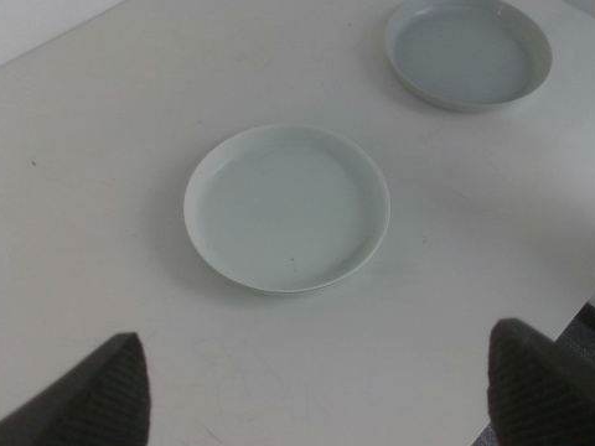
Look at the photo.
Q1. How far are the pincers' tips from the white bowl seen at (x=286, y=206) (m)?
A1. roughly 0.419 m

